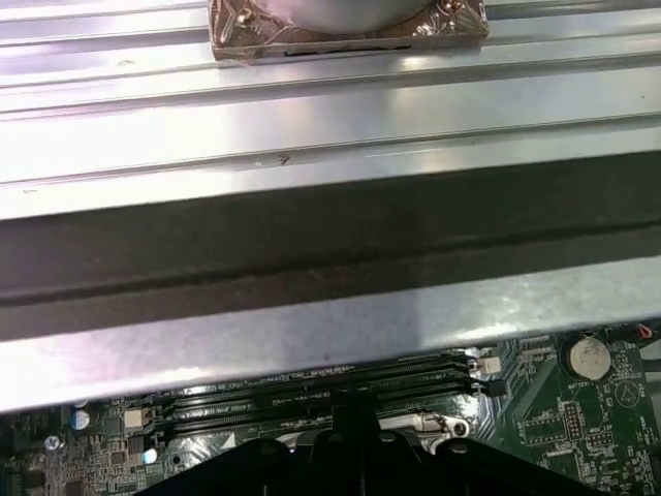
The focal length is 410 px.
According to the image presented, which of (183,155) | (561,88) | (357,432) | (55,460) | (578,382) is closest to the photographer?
(357,432)

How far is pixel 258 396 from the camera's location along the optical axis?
0.183m

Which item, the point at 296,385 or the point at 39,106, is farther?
the point at 39,106

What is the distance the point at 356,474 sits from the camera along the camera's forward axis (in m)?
0.097

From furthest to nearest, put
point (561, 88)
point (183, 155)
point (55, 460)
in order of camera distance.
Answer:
point (561, 88)
point (183, 155)
point (55, 460)

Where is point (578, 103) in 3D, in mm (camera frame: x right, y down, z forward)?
(150, -90, 243)

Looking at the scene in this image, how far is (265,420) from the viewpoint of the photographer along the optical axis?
18.3 cm

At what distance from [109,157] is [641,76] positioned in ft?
1.035

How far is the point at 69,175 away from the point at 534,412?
26.3 centimetres

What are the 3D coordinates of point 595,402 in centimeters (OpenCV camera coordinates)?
(12.8, 7.2, 19.5)

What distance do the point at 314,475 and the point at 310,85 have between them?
20.6 cm

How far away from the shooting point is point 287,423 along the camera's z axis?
18.1 cm

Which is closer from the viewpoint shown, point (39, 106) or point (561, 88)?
point (39, 106)

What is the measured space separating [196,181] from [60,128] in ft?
0.257

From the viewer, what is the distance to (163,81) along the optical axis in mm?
227

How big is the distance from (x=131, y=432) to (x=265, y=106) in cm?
17.5

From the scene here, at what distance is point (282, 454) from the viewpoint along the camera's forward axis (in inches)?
4.08

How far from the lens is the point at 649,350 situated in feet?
0.707

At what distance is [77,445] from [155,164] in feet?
0.455

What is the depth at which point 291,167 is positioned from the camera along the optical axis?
0.744ft

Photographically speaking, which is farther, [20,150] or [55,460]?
[20,150]

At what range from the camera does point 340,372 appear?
187mm

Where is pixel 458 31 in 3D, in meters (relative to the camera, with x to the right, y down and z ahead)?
(0.075, -0.130, 0.236)
